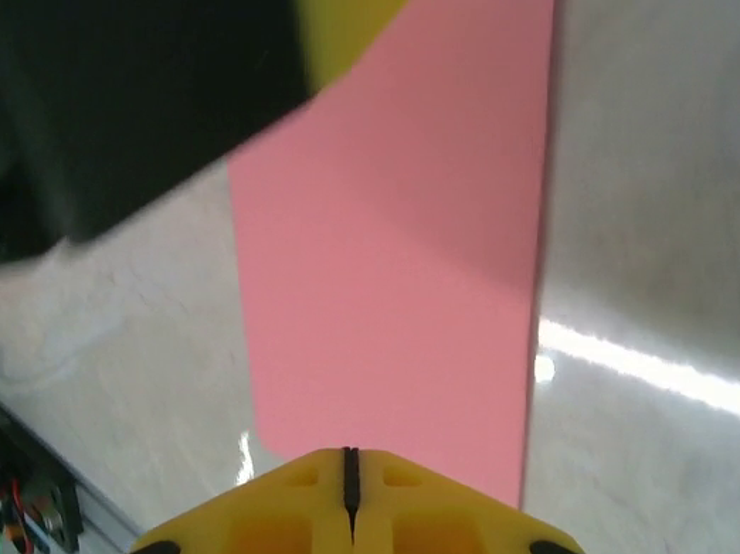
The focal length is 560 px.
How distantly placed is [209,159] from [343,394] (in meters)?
0.116

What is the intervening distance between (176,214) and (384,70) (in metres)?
0.100

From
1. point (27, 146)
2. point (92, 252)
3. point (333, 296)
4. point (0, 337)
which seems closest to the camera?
point (27, 146)

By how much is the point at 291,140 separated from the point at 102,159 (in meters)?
0.095

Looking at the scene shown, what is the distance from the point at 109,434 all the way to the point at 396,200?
0.229 metres

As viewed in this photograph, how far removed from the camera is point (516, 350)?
0.131 m

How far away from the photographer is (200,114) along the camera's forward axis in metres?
0.062

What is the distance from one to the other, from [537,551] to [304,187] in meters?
0.113

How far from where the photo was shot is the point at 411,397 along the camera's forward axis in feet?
0.505

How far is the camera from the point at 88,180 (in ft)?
0.199

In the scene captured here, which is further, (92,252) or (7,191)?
(92,252)

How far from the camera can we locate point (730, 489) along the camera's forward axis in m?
0.112

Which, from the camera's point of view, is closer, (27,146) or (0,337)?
(27,146)

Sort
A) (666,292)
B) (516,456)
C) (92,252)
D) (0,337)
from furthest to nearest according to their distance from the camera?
(0,337), (92,252), (516,456), (666,292)

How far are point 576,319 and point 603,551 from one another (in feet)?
0.192

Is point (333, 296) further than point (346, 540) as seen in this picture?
Yes

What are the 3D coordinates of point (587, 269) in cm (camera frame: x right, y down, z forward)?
(4.4, -0.1, 11.6)

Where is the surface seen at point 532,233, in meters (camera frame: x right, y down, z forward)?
(0.034, -0.009, 0.120)

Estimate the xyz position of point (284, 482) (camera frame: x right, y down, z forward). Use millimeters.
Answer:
(-12, 29, 78)

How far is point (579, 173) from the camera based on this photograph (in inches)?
4.35

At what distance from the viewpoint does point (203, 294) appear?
198mm

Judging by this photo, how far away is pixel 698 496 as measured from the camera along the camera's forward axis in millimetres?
116

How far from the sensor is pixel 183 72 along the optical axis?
0.059 metres
